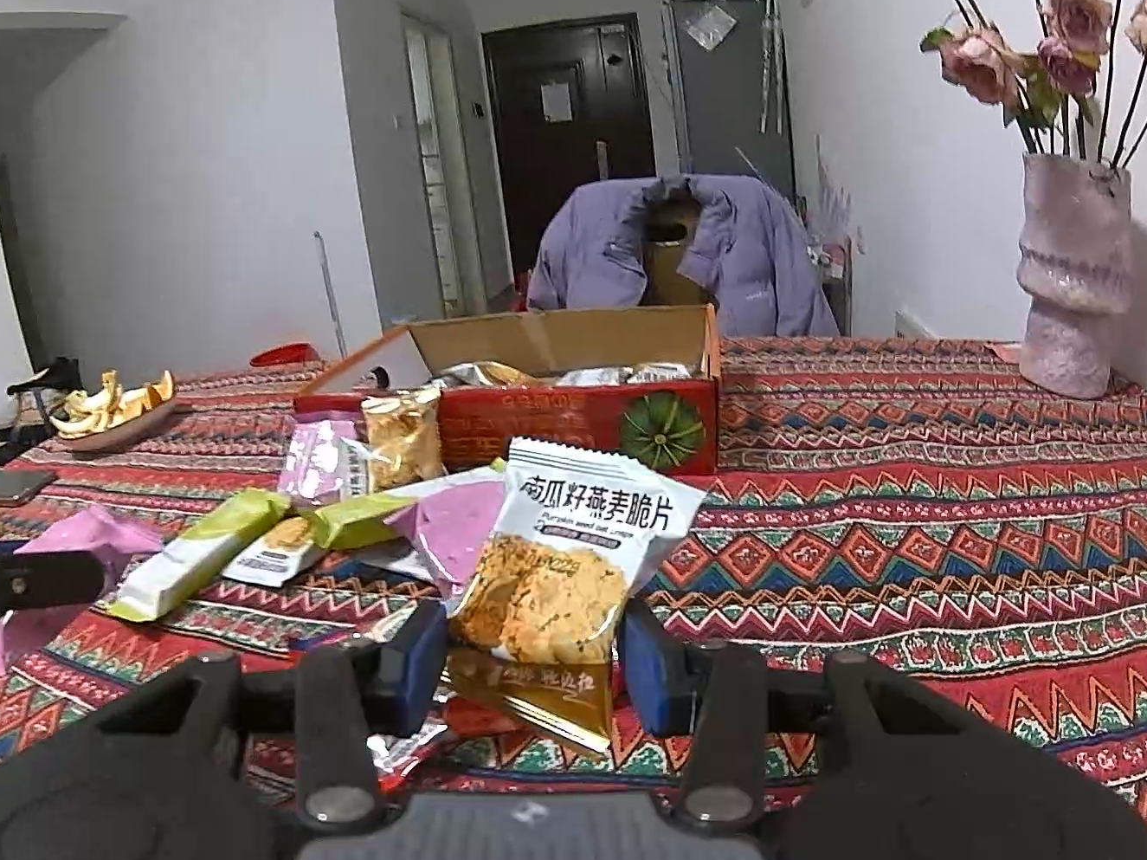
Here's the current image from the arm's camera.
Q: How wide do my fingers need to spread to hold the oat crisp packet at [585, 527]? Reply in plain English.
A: It measures about 3.8 cm.
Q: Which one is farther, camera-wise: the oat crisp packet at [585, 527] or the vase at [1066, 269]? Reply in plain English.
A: The vase is more distant.
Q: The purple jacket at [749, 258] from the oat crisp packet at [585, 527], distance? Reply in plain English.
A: That's roughly 118.8 cm.
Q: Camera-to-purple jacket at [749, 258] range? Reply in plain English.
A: Roughly 118.4 cm from the viewpoint.
